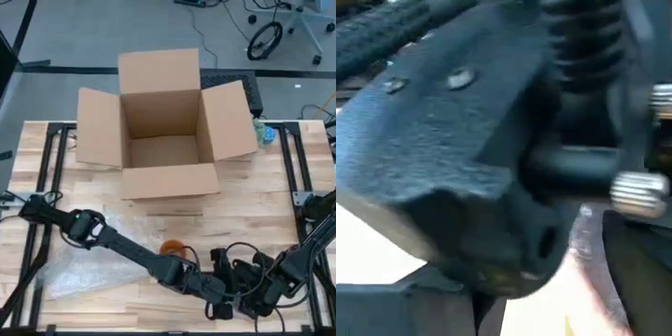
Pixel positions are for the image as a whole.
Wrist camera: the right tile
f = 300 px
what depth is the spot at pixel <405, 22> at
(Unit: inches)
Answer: Approximately 3 inches.
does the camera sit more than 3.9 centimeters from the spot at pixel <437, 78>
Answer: yes
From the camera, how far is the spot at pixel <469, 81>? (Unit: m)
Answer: 0.06 meters.
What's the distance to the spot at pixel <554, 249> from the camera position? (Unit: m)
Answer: Its depth is about 0.06 meters.
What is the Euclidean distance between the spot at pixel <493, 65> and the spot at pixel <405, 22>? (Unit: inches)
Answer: Straight line: 1 inch.
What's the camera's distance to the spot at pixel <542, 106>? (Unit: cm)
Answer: 6 centimeters or so.
